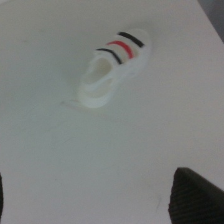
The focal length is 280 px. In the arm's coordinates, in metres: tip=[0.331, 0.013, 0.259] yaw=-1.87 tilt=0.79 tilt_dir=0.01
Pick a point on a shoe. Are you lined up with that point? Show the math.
Shoe: at (115, 66)
Going straight down, the gripper lands at: (137, 214)
Offset right in the image ≈ -0.008 m
Offset up in the image ≈ 0.169 m
Image right, in the arm's axes = (cos(yaw), sin(yaw)) = (cos(-1.87), sin(-1.87)) = (-0.295, -0.956)
Image up, in the arm's axes = (-sin(yaw), cos(yaw)) = (0.956, -0.295)
Move = offset right × image right + offset up × image up = -0.008 × (-0.295, -0.956) + 0.169 × (0.956, -0.295) = (0.164, -0.042) m
Goal = tip + move = (0.331, 0.013) + (0.164, -0.042) = (0.495, -0.029) m
Distance to move = √(0.164² + (-0.042)²) = 0.169 m
Lined up (within 0.02 m)? 0.169 ≥ 0.02, so no
